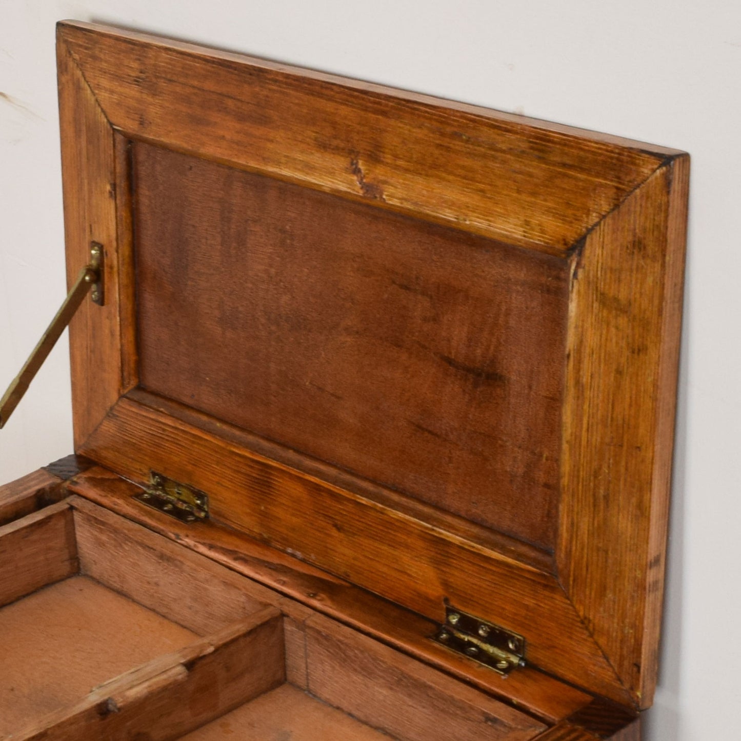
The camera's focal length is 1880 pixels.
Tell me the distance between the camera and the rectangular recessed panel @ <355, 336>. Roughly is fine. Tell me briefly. It's roughly 1008mm from the lens.
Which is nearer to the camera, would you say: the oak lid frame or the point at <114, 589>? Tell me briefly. Looks like the oak lid frame.
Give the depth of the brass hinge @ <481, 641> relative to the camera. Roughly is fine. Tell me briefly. The depth is 990mm.
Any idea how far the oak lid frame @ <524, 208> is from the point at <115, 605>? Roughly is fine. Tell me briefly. My estimate is 386mm.
